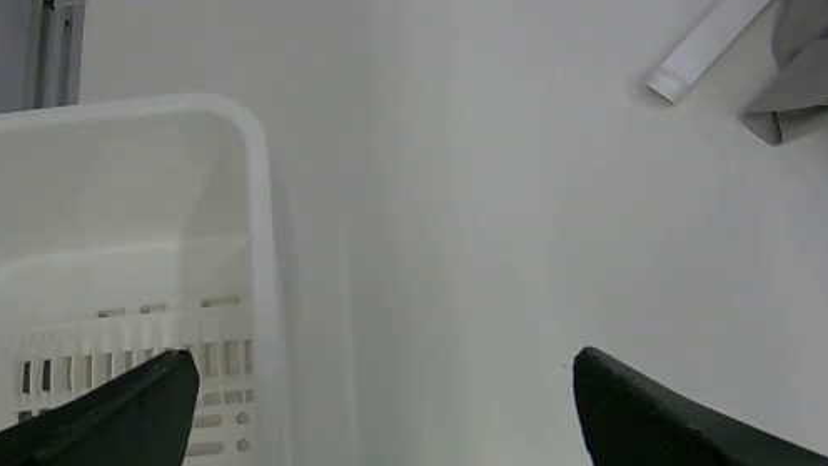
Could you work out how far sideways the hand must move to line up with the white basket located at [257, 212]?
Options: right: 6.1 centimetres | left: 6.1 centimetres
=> left: 6.1 centimetres
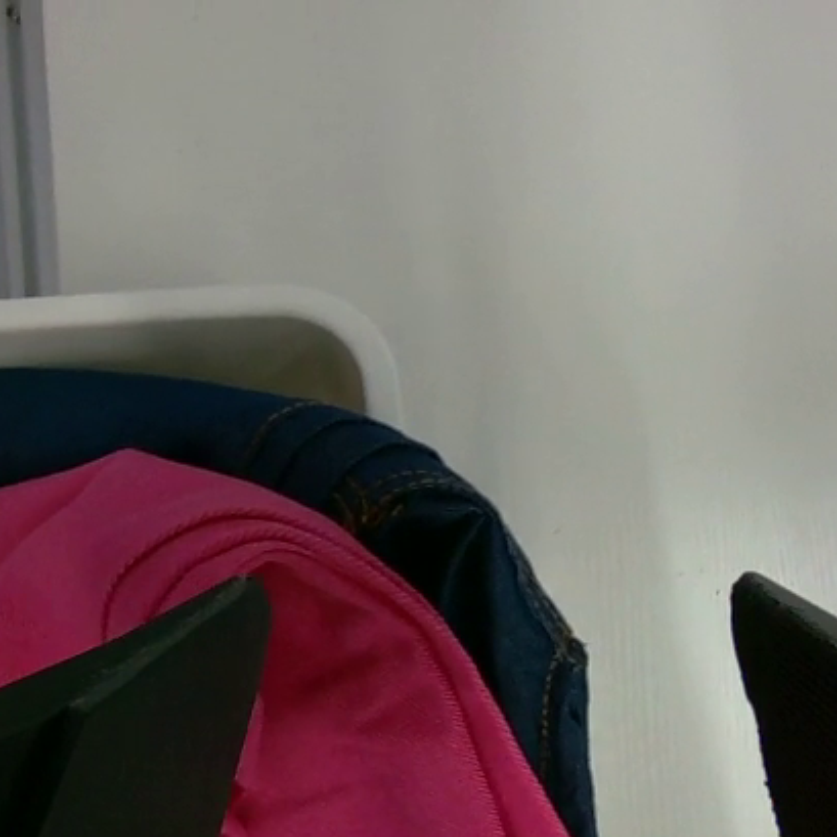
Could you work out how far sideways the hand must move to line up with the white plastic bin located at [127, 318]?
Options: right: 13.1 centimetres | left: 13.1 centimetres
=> left: 13.1 centimetres
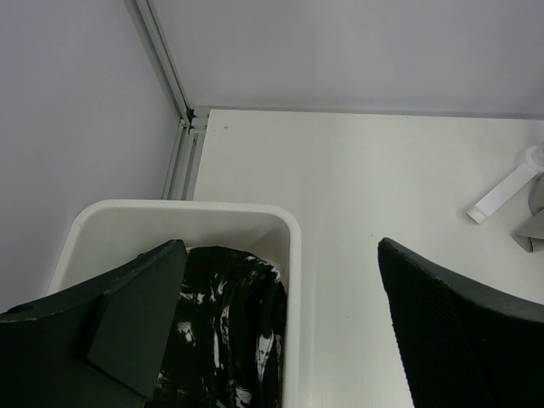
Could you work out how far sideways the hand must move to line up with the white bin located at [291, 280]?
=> Right: 1.5 centimetres.
